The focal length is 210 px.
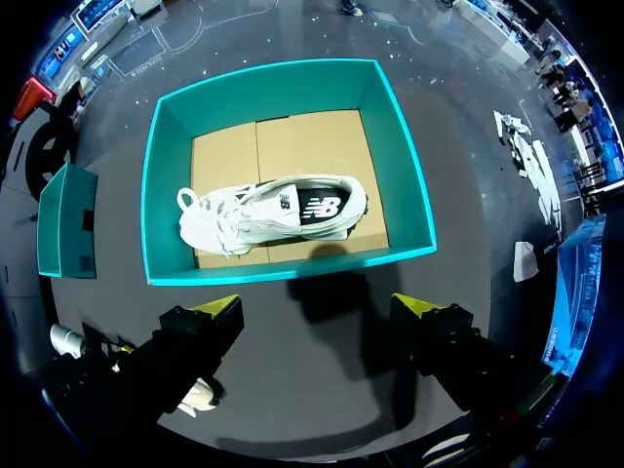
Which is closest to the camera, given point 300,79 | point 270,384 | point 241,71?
point 241,71

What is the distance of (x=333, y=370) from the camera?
32.1 centimetres

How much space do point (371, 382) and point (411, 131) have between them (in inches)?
21.24

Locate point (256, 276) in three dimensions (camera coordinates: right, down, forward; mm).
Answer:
(-61, 53, 202)

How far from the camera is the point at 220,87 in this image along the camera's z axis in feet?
0.83

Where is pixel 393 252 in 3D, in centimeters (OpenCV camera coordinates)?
(9.4, 3.4, 24.1)

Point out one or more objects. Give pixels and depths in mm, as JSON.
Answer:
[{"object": "white shoe", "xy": [273, 209], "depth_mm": 251}]

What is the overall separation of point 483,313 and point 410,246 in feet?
1.12

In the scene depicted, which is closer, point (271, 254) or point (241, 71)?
point (241, 71)

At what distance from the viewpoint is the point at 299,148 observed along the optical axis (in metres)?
0.36

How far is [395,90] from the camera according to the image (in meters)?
0.40

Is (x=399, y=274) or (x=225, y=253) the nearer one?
(x=225, y=253)

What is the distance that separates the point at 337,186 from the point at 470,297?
38.8 centimetres

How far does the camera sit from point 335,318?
1.099ft

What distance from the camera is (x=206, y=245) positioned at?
0.28m

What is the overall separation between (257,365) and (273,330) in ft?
0.29

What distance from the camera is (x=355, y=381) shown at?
31.8cm

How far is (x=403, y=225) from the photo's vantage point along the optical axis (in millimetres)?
287
